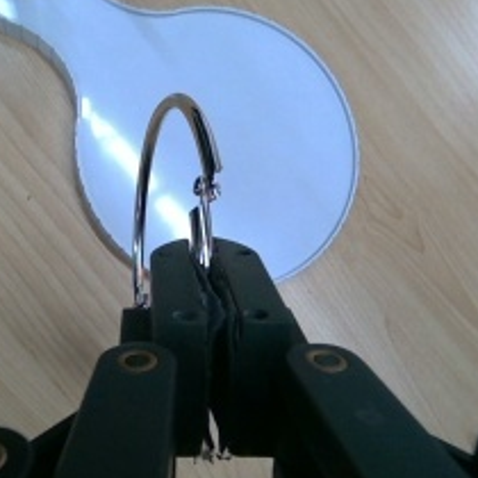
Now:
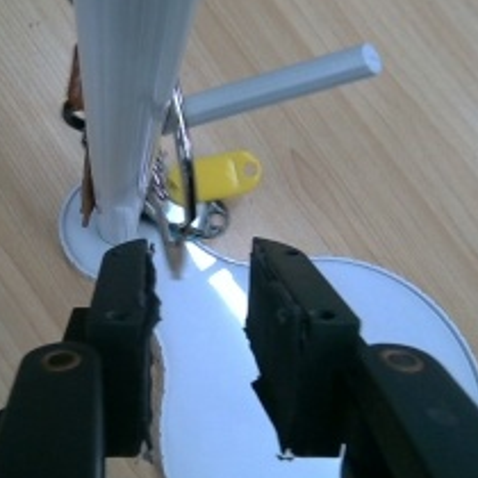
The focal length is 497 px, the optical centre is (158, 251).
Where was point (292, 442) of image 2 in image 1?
on the gripper
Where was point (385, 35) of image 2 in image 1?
out of view
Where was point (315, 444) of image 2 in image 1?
on the gripper
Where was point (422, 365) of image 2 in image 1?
on the gripper
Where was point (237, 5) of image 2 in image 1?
out of view
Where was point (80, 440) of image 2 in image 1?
on the gripper
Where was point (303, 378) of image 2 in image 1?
on the gripper
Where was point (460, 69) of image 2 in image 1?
out of view
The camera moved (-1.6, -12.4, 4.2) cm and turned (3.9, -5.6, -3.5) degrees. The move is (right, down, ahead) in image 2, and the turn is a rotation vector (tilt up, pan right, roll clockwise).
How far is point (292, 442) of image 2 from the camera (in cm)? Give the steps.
Same point in image 1: it moves with the camera, so can't triangulate
Depth by eye ≈ 8.2 cm
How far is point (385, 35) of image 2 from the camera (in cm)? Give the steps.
Same point in image 1: out of view, so can't triangulate
Depth by eye ≈ 29.4 cm
